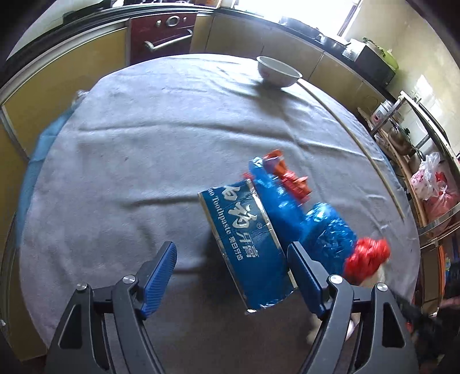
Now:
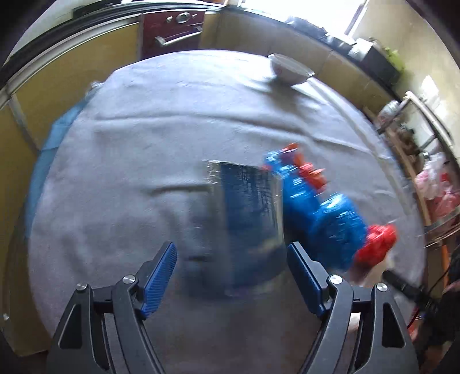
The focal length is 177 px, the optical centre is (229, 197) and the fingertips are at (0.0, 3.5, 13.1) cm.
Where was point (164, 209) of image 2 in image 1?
[143, 222]
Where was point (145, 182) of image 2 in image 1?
[125, 195]
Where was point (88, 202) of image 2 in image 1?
[72, 215]
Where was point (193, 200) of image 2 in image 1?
[171, 214]
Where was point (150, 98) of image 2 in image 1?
[133, 107]
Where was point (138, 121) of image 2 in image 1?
[119, 131]
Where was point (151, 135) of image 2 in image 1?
[131, 146]
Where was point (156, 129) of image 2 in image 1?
[137, 140]
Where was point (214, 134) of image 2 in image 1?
[194, 143]
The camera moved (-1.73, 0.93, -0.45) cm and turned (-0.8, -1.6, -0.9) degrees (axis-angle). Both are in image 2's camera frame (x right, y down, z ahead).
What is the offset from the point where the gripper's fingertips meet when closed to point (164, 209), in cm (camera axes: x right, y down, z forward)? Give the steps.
Match in image 1: (143, 222)
Lens distortion: too large to triangulate
Depth by eye ≈ 15.8 cm
Right of the camera ≈ -6.1 cm
Down from the camera ≈ 1.1 cm
From the fingertips = (right, down, depth) - fingertips = (-6.1, 1.1, 15.8) - (0.0, 3.5, 13.1) = (-6.1, -2.4, 2.7) cm
If I closed now, would that point be between the fingertips? no
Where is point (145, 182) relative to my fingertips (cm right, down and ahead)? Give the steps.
Match in image 1: (125, 195)
Lens distortion: too large to triangulate
Depth by eye ≈ 16.5 cm
Right of the camera ≈ -8.5 cm
Down from the camera ≈ -1.6 cm
From the fingertips = (right, down, depth) - fingertips = (-8.5, -1.6, 16.5) - (0.0, 3.5, 13.1) = (-8.5, -5.1, 3.4) cm
If I closed now, would that point be between the fingertips? no
